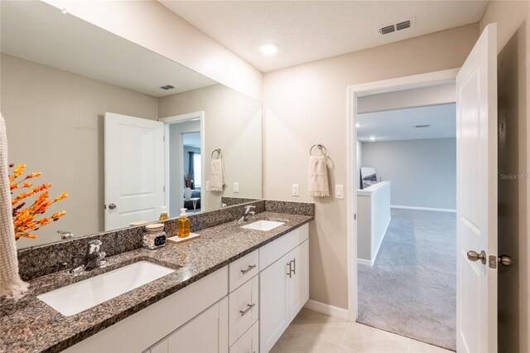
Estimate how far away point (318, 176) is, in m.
2.277
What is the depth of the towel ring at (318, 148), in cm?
234.2
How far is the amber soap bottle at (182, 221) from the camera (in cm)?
165.8
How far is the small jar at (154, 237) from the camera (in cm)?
145.1
